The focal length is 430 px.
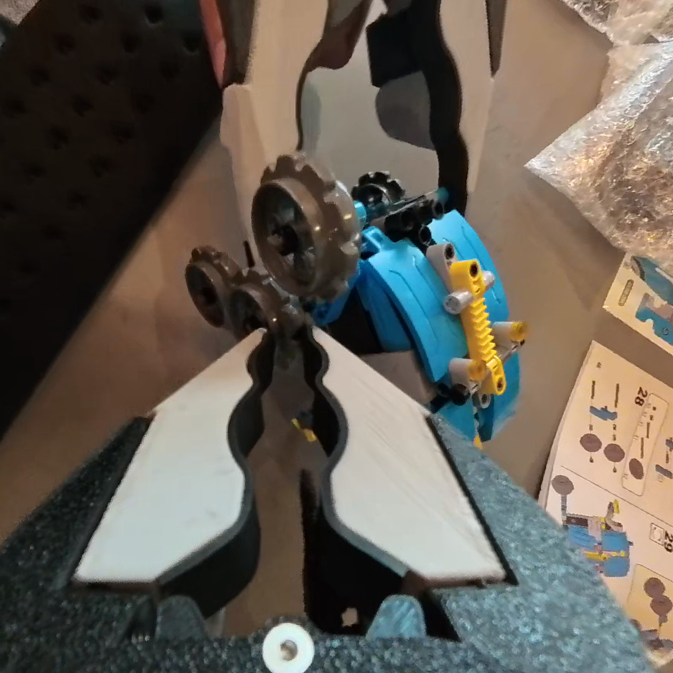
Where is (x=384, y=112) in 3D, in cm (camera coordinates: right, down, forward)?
(2.1, -10.7, 22.8)

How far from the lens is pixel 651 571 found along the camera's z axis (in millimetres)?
285

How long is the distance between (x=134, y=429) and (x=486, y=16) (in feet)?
0.640

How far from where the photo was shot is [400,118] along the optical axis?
220 millimetres

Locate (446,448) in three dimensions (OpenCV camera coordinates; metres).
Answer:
(0.021, 0.024, 0.087)

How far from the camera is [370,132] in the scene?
0.955ft

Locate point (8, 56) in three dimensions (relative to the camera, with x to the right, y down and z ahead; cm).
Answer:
(-16.4, -13.6, 21.1)

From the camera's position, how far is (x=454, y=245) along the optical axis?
0.181 meters

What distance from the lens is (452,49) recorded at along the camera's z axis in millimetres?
178

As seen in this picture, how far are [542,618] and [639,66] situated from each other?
1.236 ft

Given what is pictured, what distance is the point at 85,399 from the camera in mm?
215

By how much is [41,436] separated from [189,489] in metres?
0.187

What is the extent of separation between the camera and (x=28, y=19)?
0.714ft

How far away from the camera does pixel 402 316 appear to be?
164 millimetres

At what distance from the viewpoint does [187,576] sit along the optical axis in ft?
0.195
